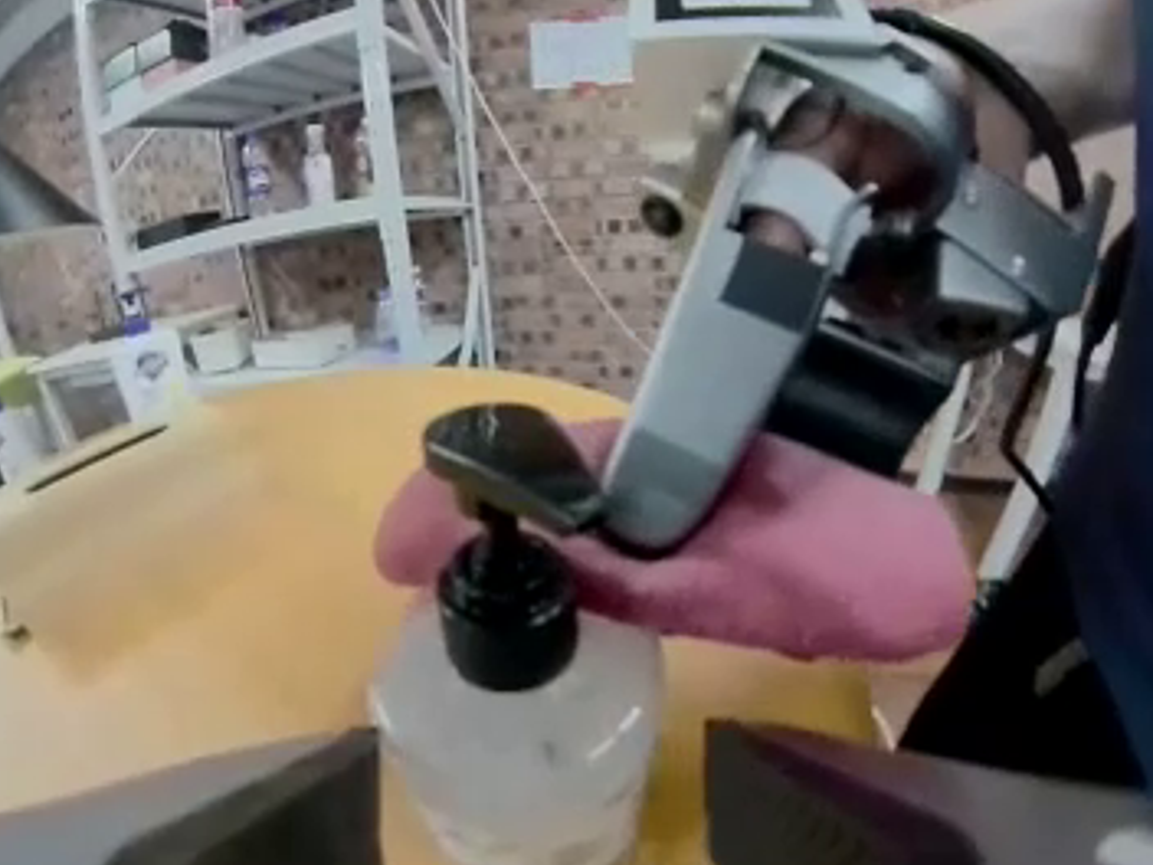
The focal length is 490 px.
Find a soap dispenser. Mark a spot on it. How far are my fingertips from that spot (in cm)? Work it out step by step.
Where the fingertips would meet: at (558, 713), depth ≈ 11.0 cm
Soap dispenser: at (515, 706), depth ≈ 9.2 cm
Ahead = object depth - fingertip depth = 9.2 - 11.0 = -1.8 cm
Right of the fingertips ≈ -1.0 cm
Down from the fingertips ≈ -1.0 cm
Straight-line distance = √(ahead² + right² + down²) = √((-1.8)² + (-1.0)² + (-1.0)²) = 2.3 cm
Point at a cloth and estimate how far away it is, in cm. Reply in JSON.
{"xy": [813, 561], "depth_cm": 9.5}
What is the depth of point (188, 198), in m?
1.58
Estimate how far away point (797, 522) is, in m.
0.10
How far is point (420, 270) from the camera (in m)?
1.58
